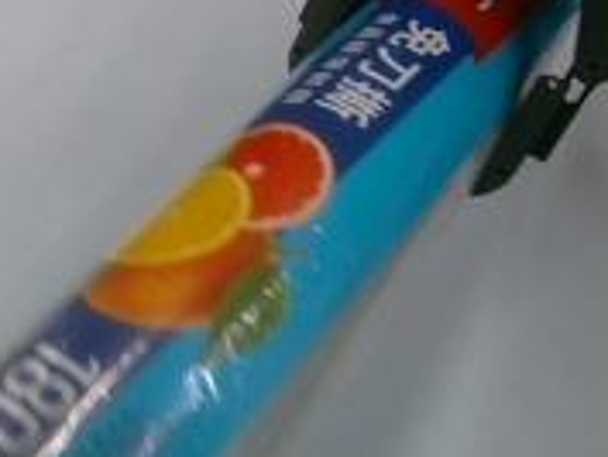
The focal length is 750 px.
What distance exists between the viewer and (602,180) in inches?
13.22

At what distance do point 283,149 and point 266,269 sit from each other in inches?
1.23

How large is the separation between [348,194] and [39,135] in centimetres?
19.1

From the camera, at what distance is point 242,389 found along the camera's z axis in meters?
0.145

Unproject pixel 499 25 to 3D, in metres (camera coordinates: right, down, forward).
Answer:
(0.054, -0.057, 0.212)

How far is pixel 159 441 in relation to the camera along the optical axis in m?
0.134

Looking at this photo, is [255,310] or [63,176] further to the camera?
[63,176]

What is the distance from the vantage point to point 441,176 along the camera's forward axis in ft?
0.633

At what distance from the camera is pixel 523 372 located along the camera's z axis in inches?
10.46

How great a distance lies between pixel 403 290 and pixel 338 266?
0.401 feet

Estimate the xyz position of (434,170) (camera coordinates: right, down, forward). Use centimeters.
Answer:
(3.2, -1.5, 18.9)

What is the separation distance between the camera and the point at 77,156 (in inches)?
12.05

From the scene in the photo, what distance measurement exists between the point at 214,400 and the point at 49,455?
0.035 meters

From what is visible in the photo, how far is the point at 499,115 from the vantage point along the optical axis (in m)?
0.212

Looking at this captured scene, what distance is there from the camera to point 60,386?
0.417ft

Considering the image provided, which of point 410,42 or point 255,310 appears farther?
point 410,42

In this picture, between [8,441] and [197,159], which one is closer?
[8,441]
